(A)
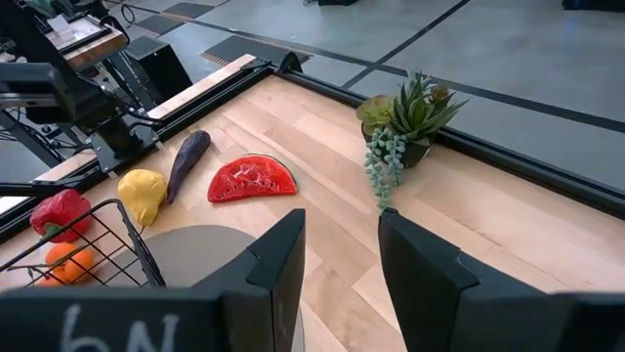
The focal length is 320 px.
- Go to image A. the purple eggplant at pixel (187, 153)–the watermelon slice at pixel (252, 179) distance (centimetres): 18.4
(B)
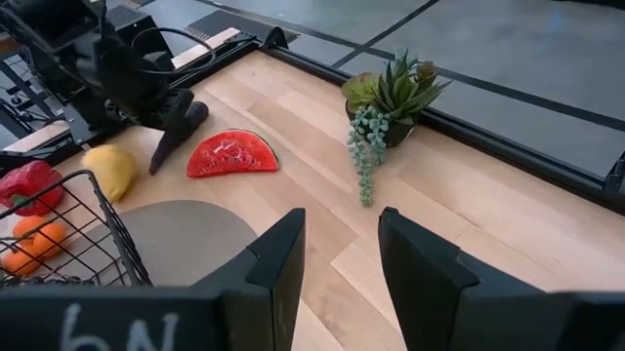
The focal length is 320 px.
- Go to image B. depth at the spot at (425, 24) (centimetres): 248.3
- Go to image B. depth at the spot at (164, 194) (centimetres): 49.3
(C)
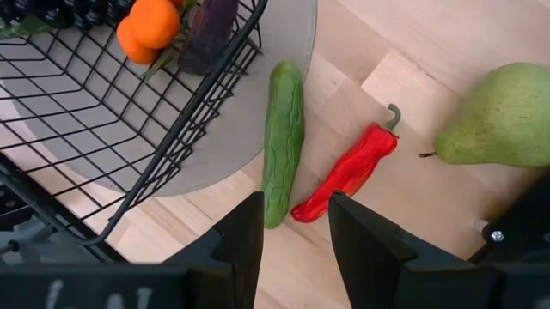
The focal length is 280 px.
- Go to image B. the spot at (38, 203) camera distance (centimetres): 50.5
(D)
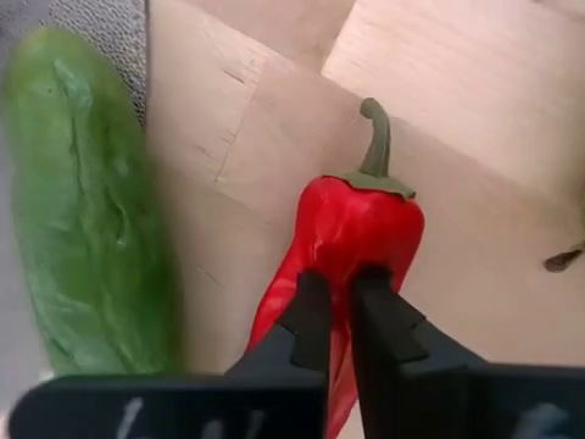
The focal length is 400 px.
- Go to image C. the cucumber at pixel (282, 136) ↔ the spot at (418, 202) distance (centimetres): 15.4
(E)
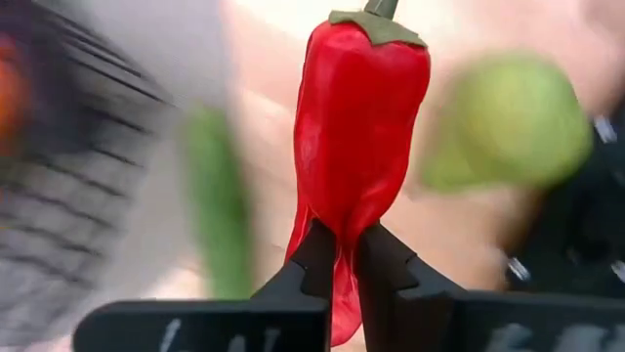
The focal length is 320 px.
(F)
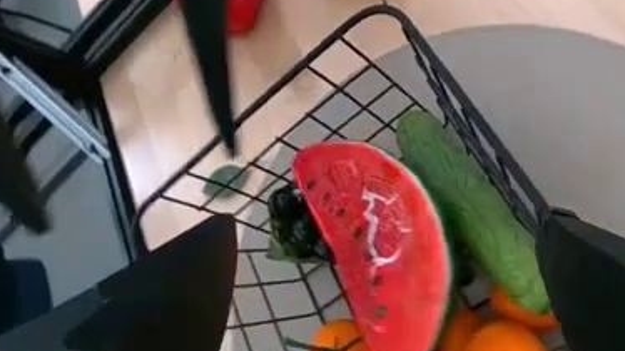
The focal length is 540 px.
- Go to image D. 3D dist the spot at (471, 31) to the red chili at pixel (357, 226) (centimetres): 7.1
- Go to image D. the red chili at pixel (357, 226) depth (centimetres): 10.0
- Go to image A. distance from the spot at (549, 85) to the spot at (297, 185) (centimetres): 195.1
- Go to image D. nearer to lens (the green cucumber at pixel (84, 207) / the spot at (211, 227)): green cucumber at pixel (84, 207)
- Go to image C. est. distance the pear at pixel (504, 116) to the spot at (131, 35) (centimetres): 31.4
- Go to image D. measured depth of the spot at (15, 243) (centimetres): 14.3
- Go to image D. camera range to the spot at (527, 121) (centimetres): 12.0
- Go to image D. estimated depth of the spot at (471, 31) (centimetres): 11.6
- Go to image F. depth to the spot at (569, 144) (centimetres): 33.3
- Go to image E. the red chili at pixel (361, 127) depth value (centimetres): 8.4
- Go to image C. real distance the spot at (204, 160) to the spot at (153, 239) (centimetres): 12.6
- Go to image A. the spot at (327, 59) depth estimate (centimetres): 272.7
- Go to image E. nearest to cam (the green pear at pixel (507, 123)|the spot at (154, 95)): green pear at pixel (507, 123)
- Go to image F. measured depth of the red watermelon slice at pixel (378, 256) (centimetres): 30.1
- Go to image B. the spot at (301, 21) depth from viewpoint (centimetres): 299.9
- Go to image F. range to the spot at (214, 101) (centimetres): 17.0
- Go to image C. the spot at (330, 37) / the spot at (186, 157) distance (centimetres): 19.7
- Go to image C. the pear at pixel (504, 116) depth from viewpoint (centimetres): 19.4
